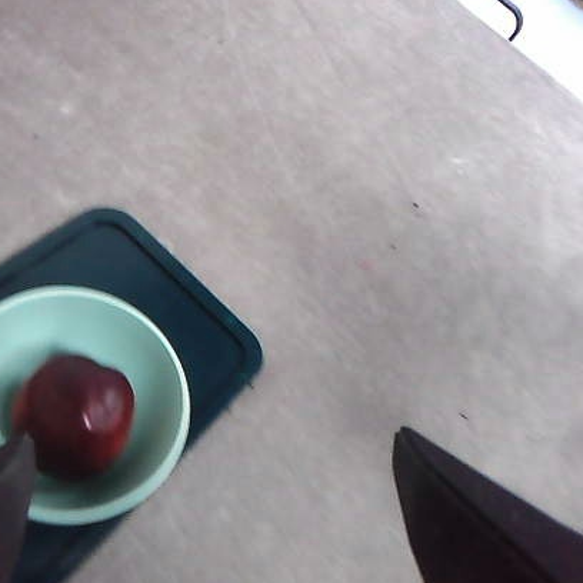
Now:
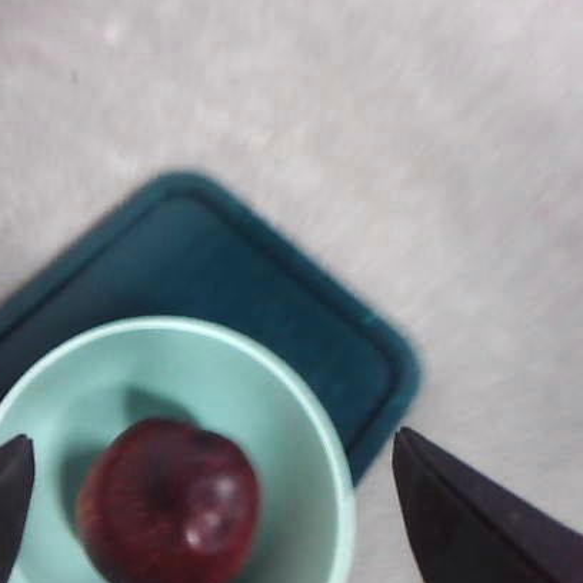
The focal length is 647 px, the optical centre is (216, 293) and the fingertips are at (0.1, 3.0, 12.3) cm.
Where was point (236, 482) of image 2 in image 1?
[118, 389]
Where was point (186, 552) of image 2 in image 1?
[83, 429]
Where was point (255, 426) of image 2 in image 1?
[136, 368]
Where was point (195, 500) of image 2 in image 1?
[90, 397]
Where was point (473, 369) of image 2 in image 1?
[303, 364]
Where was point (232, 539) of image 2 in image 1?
[113, 425]
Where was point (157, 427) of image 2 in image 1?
[70, 358]
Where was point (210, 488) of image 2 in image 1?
[100, 390]
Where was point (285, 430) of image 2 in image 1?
[154, 372]
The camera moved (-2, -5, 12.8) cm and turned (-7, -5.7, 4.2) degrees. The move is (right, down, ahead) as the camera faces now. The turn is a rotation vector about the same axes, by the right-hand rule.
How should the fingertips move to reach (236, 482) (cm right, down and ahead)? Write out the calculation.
Same point in image 1: (118, 389)
Lens distortion: small
Corrected for the turn = (118, 389) rotated by (7, 5.7, -4.2) degrees = (188, 313)
Parallax in y = 313 - 482 = -169 px
Pixels from centre = 313 - 293 = 20 px
Depth = (focal length × move down - pixels from centre × move ahead) / parallax = (647 × (-5) - 20 × 12.8) / (-169) = (-3235 - 256) / (-169) = -3491 / (-169) = 20.7 cm
Right of the camera = (x - centre x) × depth / focal length = (236 - 216) × 20.7 / 647 = 0.6 cm
Down from the camera = (y - centre y) × depth / focal length = (482 - 293) × 20.7 / 647 = 6.0 cm
Offset = (right, down, depth) - fingertips = (0.6, 6.0, 20.7) - (0.1, 3.0, 12.3) = (0.5, 3.0, 8.4) cm
Between the fingers? no
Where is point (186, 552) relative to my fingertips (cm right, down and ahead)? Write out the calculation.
Same point in image 1: (83, 429)
Lens distortion: small
Corrected for the turn = (83, 429) rotated by (7, 5.7, -4.2) degrees = (158, 353)
Parallax in y = 353 - 552 = -199 px
Pixels from centre = 353 - 293 = 60 px
Depth = (focal length × move down - pixels from centre × move ahead) / parallax = (647 × (-5) - 60 × 12.8) / (-199) = (-3235 - 768) / (-199) = -4003 / (-199) = 20.1 cm
Right of the camera = (x - centre x) × depth / focal length = (186 - 216) × 20.1 / 647 = -0.9 cm
Down from the camera = (y - centre y) × depth / focal length = (552 - 293) × 20.1 / 647 = 8.0 cm
Offset = (right, down, depth) - fingertips = (-0.9, 8.0, 20.1) - (0.1, 3.0, 12.3) = (-1.0, 5.0, 7.8) cm
Between the fingers? no
